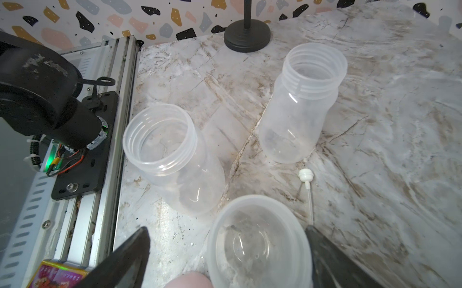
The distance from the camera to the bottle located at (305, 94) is 13.9 centimetres.
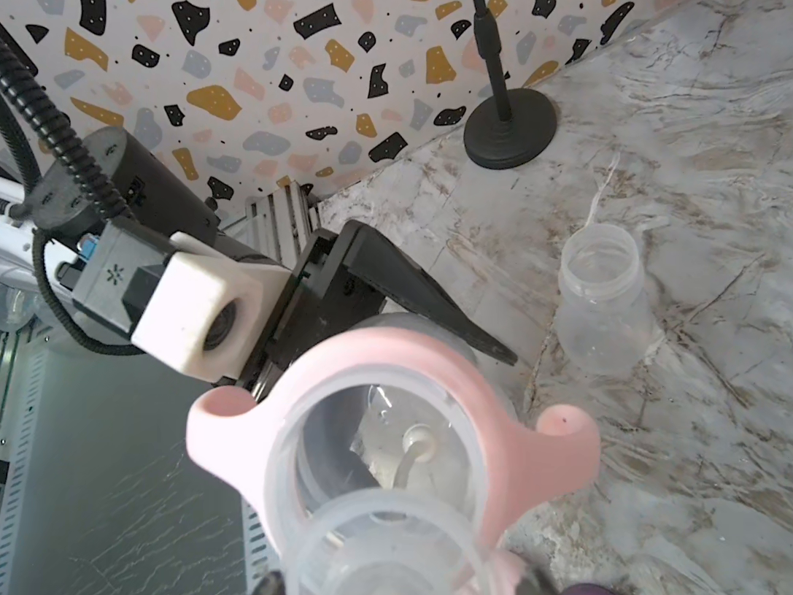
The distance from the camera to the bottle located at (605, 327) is 38.3 centimetres.
